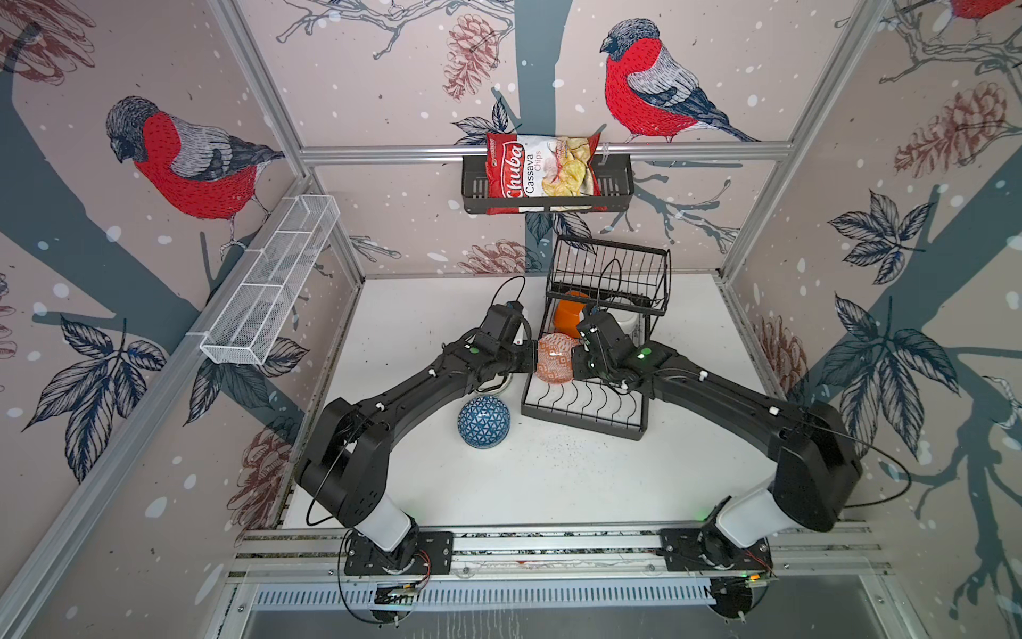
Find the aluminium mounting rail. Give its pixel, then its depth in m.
(510, 550), 0.760 m
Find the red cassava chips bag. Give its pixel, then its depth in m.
(518, 166), 0.879 m
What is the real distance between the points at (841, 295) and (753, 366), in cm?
28.7
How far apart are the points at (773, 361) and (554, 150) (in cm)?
81.1
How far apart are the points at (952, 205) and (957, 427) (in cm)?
34.5
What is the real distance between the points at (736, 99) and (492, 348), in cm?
79.7
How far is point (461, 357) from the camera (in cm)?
62.1
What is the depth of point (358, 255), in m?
1.213
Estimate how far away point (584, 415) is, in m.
0.910
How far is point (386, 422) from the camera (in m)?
0.469
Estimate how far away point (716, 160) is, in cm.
99.3
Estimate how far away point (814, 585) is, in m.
0.722
